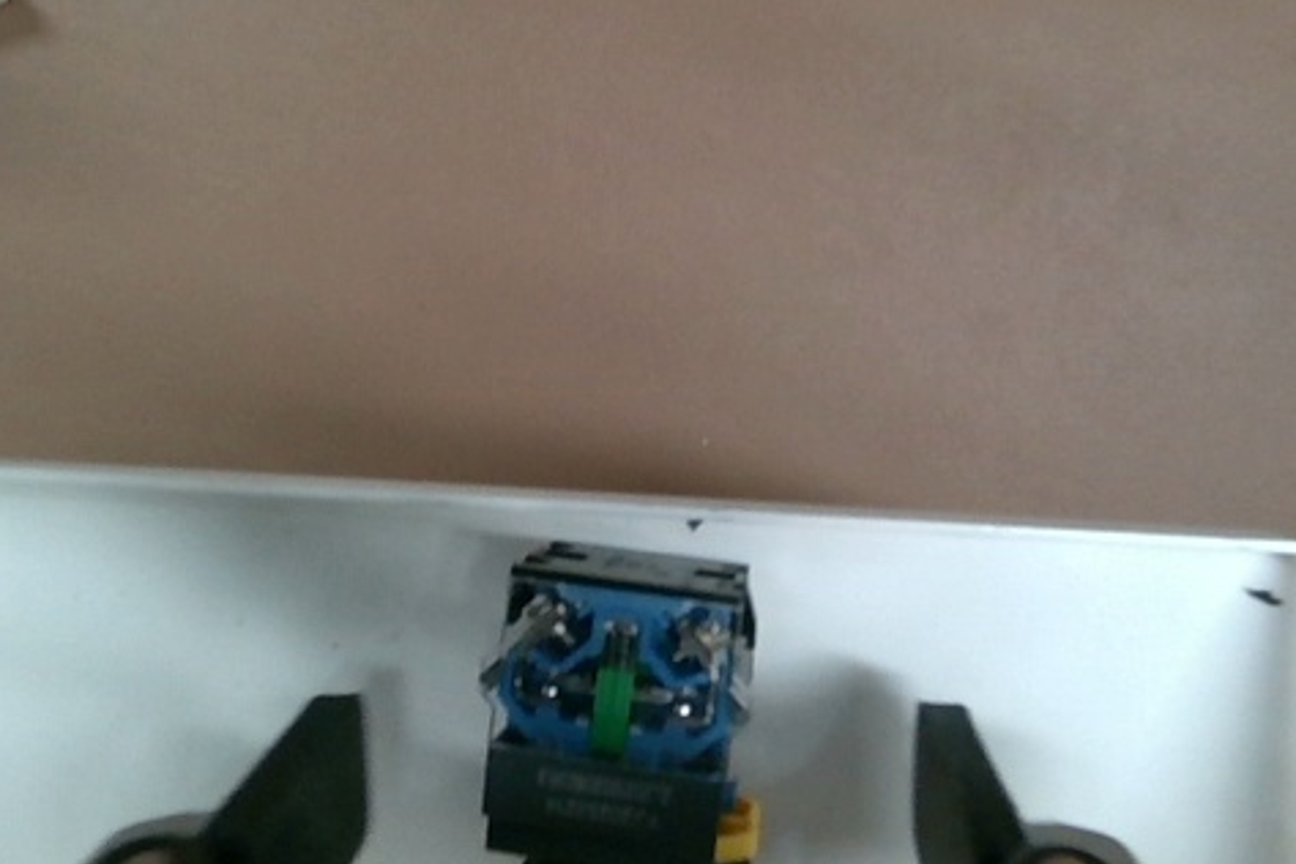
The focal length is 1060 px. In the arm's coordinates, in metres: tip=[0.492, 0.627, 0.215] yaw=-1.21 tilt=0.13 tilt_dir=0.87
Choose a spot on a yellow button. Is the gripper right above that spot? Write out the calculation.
Yellow button: at (622, 745)
Going straight down, the gripper lands at: (648, 733)
Gap right in the picture ≈ -0.001 m
Gap up in the picture ≈ 0.005 m
Picture right, in the arm's axes = (cos(yaw), sin(yaw)) = (cos(-1.21), sin(-1.21)) = (0.353, -0.936)
Picture up, in the arm's axes = (-sin(yaw), cos(yaw)) = (0.936, 0.353)
Move = gap right * picture right + gap up * picture up = -0.001 * (0.353, -0.936) + 0.005 * (0.936, 0.353) = (0.004, 0.003) m
Target = tip + move = (0.492, 0.627) + (0.004, 0.003) = (0.496, 0.630) m
Distance to move = sqrt(0.004^2 + 0.003^2) = 0.005 m
Lined up (within 0.02 m)? 0.005 < 0.02, so yes
